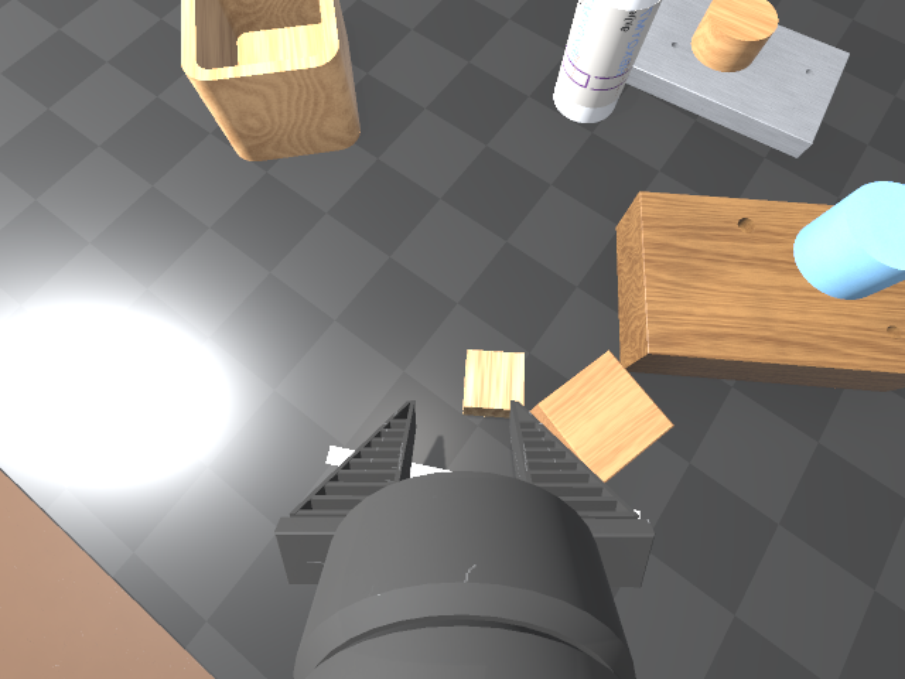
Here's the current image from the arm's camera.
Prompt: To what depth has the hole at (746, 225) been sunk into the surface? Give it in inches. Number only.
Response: 0.4

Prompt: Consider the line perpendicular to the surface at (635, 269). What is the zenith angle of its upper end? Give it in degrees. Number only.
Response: 90

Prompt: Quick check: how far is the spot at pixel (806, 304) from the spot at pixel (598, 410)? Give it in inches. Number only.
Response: 5.5

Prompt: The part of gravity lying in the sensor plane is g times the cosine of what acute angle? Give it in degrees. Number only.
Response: 73

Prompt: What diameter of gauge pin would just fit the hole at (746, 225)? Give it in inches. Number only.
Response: 0.4

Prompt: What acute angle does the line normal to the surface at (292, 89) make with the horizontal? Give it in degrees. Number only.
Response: 0

